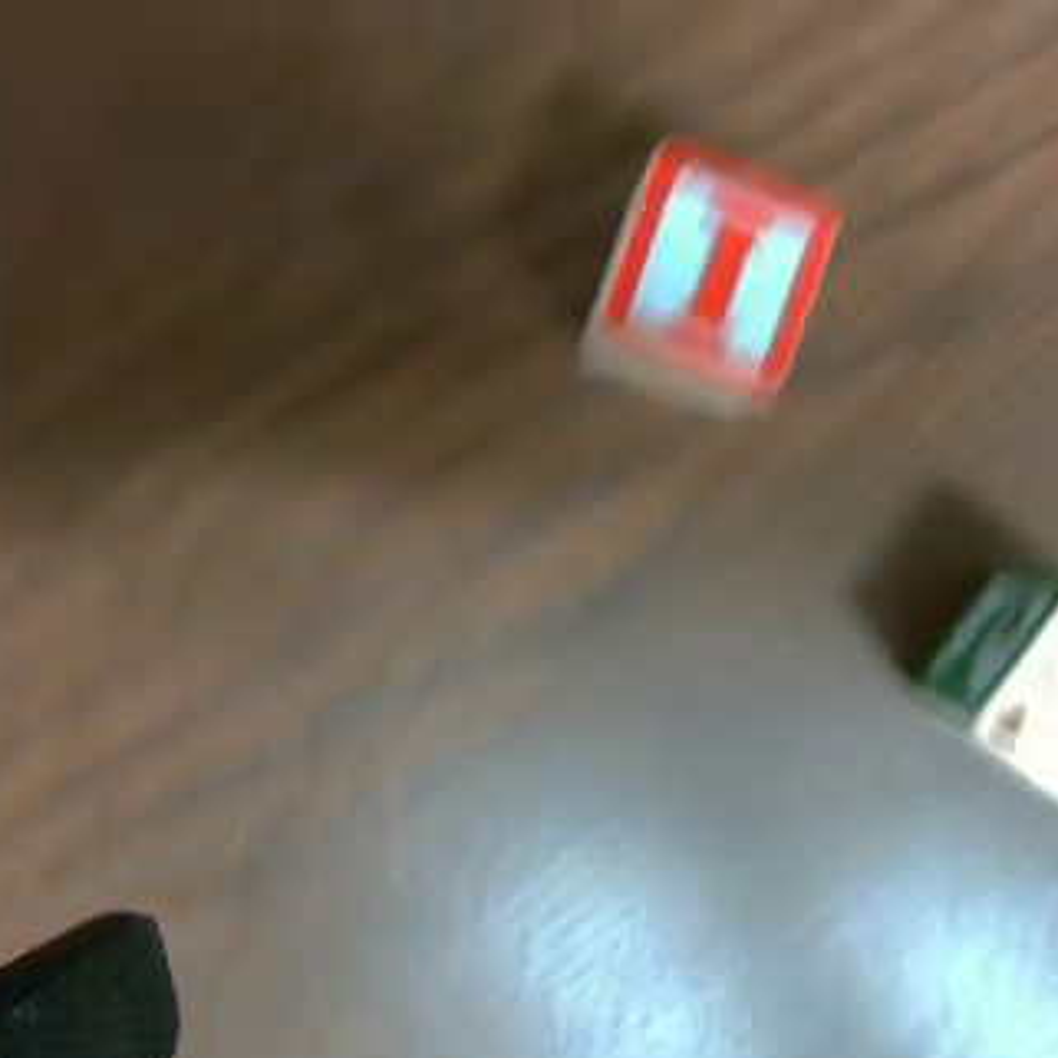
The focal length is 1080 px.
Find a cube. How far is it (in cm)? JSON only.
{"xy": [730, 235], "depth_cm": 16.1}
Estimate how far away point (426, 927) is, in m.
0.199
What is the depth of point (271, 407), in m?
0.185
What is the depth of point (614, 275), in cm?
16.0
